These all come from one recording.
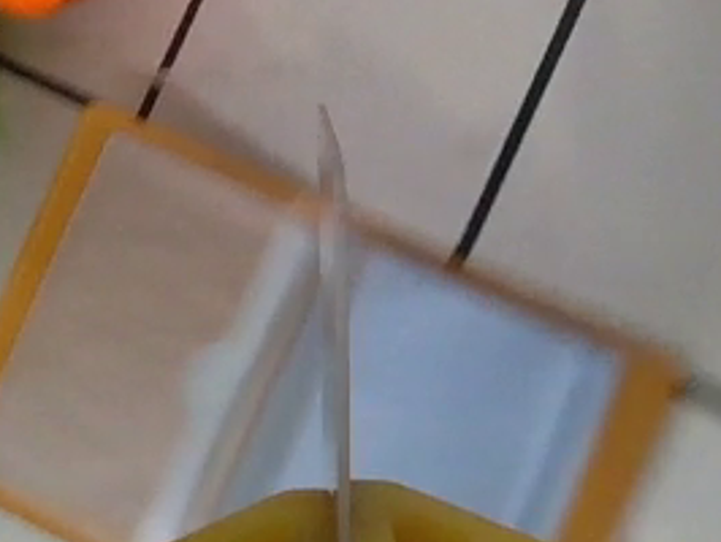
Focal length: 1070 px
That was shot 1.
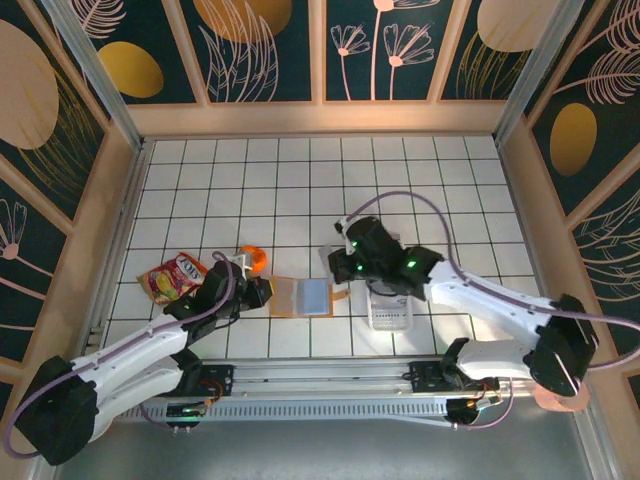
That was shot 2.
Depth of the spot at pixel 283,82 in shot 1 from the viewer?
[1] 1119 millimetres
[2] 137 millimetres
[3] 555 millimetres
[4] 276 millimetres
4
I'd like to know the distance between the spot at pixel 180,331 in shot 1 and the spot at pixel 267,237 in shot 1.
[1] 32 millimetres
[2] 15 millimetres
1
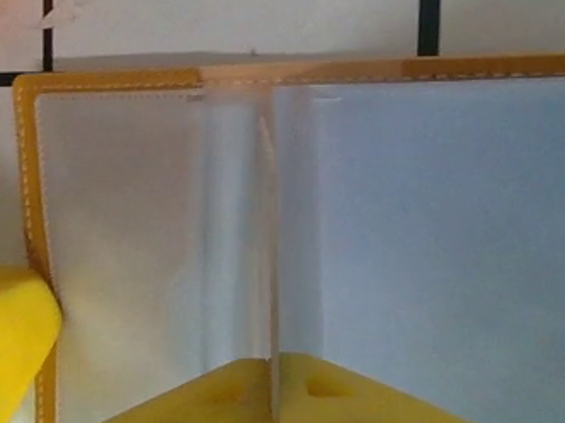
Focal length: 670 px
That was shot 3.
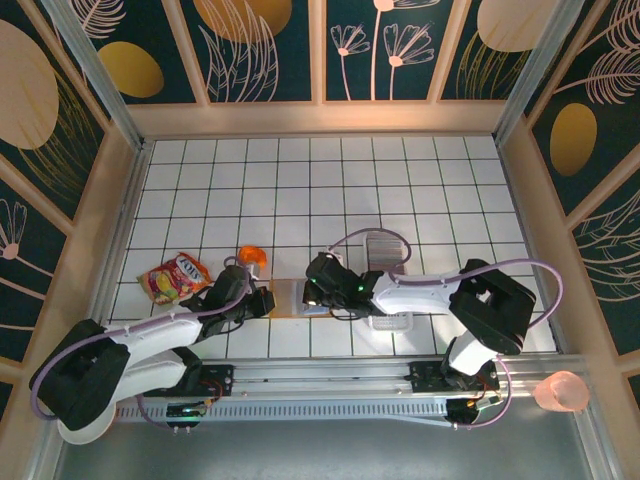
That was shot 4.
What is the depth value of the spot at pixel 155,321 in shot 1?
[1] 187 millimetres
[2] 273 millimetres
2
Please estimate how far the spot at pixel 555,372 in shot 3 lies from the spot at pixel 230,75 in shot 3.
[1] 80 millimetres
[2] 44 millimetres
1
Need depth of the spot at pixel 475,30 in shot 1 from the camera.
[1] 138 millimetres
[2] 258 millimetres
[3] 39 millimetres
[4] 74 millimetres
2
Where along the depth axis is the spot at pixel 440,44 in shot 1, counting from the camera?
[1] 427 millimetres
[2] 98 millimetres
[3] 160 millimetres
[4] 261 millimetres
4
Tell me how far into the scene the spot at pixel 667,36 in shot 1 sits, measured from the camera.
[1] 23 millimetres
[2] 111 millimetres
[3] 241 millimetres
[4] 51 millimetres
3
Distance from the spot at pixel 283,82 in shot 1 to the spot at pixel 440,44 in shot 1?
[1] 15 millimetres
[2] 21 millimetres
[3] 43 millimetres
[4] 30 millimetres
3
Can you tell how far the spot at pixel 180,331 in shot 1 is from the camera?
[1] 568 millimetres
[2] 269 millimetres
2
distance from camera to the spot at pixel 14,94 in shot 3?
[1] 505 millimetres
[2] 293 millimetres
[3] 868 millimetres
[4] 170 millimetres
4
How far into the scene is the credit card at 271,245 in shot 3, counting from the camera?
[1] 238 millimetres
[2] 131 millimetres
2
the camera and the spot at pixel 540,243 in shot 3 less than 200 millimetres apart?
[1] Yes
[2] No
1
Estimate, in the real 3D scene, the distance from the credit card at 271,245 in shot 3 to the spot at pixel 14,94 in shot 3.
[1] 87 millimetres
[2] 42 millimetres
1
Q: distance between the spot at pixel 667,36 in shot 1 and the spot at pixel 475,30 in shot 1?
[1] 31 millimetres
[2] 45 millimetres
2
